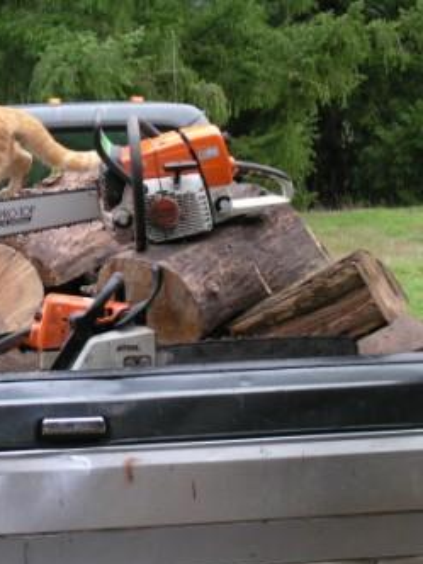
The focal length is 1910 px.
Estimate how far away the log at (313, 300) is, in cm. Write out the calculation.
Endpoints: (235, 337), (379, 260)
True span ≈ 36.2 cm
Span in pixels = √((379 − 235)² + (337 − 260)²) = 163 px
Distance from the camera = focal length × true span / span in pixels = 1910 × 36.2 / 163 = 424.2 cm
